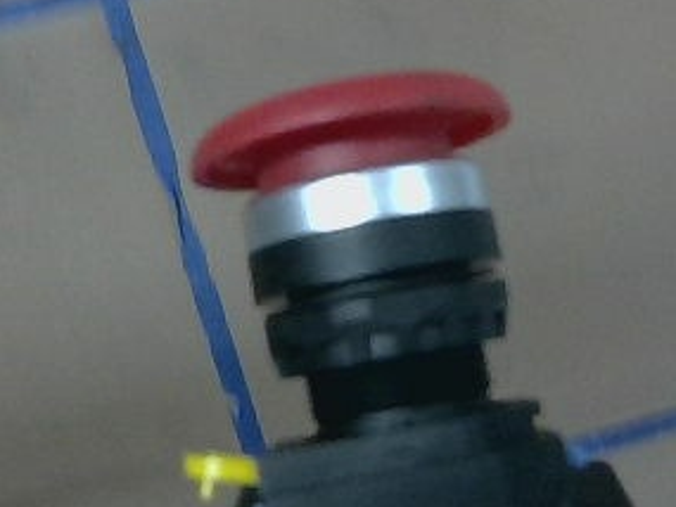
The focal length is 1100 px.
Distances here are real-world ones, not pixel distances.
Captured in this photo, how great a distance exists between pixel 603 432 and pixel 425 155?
0.370 m

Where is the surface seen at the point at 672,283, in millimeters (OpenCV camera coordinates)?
(136, 12, 447)

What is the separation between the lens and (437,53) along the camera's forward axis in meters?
0.417

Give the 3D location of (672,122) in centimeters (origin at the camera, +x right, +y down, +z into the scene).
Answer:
(13.2, -5.2, 42.8)

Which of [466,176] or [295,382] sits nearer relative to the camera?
[466,176]

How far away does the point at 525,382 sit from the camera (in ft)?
1.504

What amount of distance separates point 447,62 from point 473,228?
0.306m

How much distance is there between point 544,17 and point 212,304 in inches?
6.81

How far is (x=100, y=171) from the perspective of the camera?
427 millimetres

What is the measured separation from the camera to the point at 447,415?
0.117 m

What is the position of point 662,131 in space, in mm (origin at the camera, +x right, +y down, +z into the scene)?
(128, -48, 429)

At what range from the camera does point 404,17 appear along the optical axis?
41.3cm

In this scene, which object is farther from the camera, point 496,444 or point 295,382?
point 295,382

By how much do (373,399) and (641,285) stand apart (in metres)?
0.350

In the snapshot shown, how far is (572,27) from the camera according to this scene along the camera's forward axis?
0.415 metres

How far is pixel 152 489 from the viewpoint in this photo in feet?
1.534

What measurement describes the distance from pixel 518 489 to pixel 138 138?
332 mm

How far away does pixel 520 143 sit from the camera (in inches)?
16.87

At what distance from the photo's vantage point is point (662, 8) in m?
0.414

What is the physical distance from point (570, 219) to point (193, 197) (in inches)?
5.90
